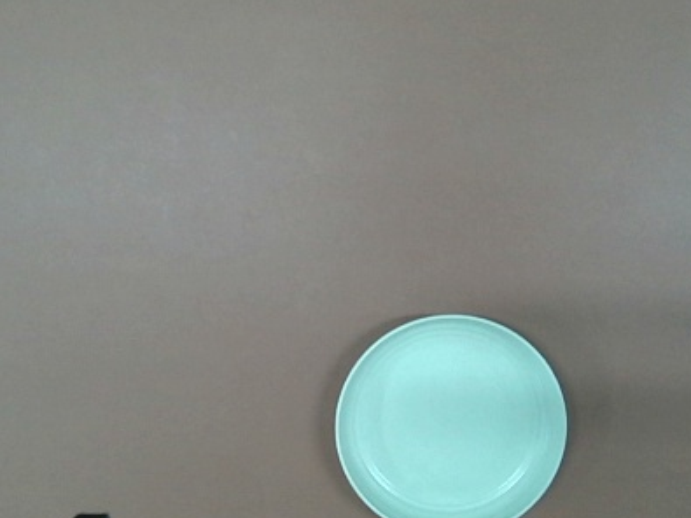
- camera to point (181, 91) distance pls
(a) 31.5cm
(b) 59.7cm
- b
- What is the depth value of point (600, 487)?
(a) 29.3cm
(b) 123.0cm
(c) 60.0cm
- c
- Please report the distance between the lens and point (366, 69).
(a) 59.2cm
(b) 31.4cm
- a
- Distance from point (600, 487) to point (189, 263)?
(a) 42.2cm
(b) 12.4cm
(c) 22.9cm
- a
- Give the 3D distance separating point (492, 412) and point (679, 373).
(a) 17.2cm
(b) 32.0cm
- a
- Could you estimate how far point (492, 412) is from the camera?
(a) 121.8cm
(b) 41.6cm
(c) 85.2cm
(d) 59.6cm
- d
